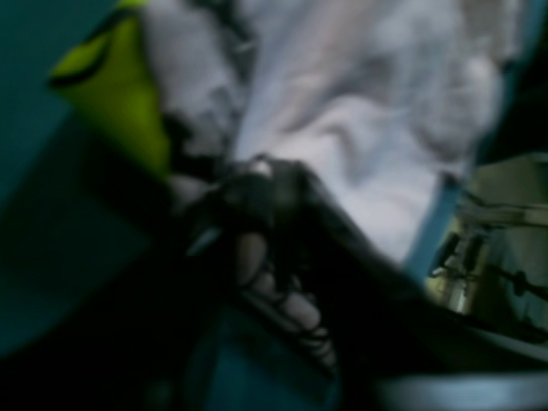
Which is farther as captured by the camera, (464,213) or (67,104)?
(464,213)

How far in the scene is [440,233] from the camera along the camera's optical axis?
0.245 metres

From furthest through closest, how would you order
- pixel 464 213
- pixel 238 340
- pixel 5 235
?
1. pixel 464 213
2. pixel 238 340
3. pixel 5 235

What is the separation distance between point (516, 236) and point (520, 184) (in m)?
0.418

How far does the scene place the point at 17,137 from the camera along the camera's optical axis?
92mm

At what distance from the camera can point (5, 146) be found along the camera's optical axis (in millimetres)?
91

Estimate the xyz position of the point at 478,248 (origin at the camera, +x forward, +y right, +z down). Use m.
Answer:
(2.099, 1.372, 0.291)

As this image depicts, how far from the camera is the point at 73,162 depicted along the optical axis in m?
0.101

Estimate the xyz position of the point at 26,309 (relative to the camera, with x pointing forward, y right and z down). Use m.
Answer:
(0.096, -0.079, 0.033)

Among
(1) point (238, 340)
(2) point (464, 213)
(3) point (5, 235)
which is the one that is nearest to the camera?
(3) point (5, 235)

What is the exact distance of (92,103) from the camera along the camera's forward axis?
8.9 centimetres

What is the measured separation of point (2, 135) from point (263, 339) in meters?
0.128

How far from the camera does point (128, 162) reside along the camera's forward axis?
0.364 feet

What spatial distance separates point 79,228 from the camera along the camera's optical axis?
0.103m

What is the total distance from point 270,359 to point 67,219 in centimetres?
10.9

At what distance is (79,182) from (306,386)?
14.8 cm

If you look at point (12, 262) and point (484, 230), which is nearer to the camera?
point (12, 262)

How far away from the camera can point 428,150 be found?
207mm

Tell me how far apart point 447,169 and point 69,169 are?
232 millimetres

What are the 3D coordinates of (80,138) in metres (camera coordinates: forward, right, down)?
(0.102, -0.064, -0.022)

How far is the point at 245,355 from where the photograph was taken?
142 millimetres

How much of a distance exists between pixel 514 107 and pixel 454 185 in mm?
655
